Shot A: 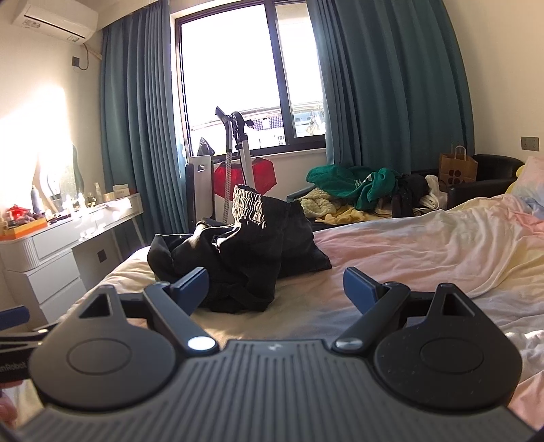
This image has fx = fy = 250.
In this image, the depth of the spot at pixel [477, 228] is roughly 0.568 meters.
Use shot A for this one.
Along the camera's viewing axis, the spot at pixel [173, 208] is 1.873 meters out.
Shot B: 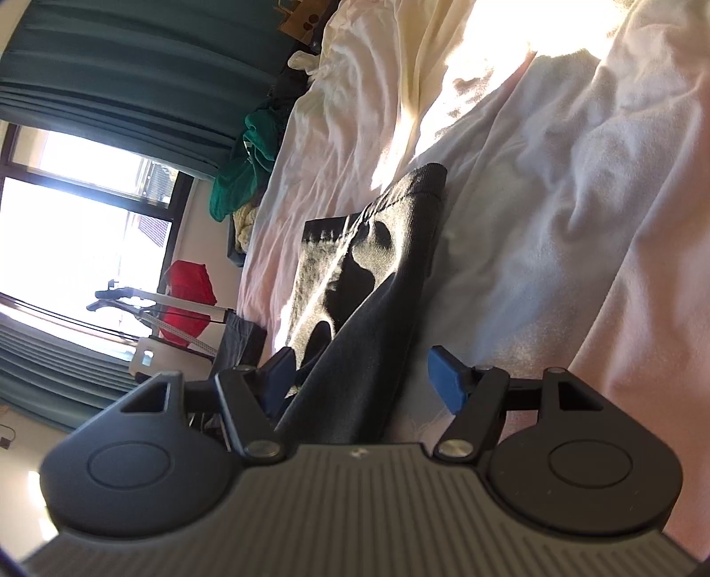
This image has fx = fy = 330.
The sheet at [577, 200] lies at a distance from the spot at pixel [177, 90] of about 1.743 meters.
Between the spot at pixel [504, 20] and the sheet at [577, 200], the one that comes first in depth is the sheet at [577, 200].
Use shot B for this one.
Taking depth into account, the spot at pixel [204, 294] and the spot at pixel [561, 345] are 1.454 meters apart.
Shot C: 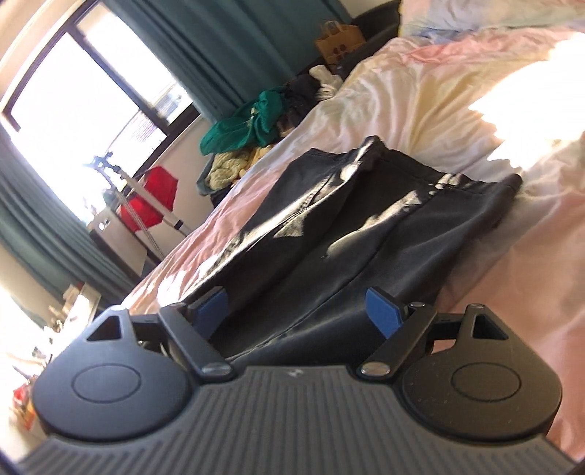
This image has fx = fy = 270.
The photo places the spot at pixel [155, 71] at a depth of 1.465 meters.
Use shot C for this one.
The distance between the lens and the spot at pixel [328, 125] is 0.609 meters.
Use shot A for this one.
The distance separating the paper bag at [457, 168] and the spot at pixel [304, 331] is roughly 1.641 meters.
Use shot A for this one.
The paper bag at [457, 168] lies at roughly 1.395 meters from the camera.
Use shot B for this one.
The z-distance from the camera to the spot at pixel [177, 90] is 1.255 meters.
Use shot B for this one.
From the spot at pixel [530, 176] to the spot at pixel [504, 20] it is 0.173 meters.
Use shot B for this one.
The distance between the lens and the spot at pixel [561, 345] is 0.123 meters.
